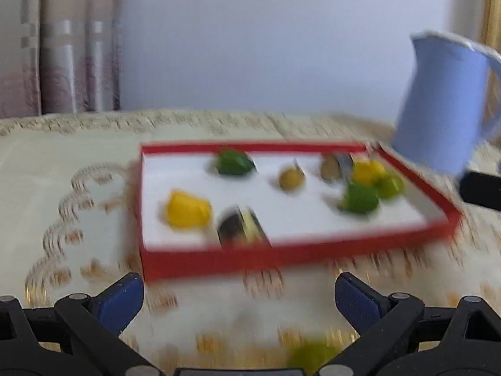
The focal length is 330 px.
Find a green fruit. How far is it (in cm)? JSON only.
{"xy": [361, 197], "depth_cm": 32.1}
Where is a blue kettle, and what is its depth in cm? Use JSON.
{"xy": [440, 126], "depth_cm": 46.8}
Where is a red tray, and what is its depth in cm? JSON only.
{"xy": [163, 261], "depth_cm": 21.7}
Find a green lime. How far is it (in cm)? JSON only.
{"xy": [310, 357], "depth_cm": 15.8}
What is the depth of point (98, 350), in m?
0.068
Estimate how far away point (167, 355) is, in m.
0.180
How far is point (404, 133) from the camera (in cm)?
52.2
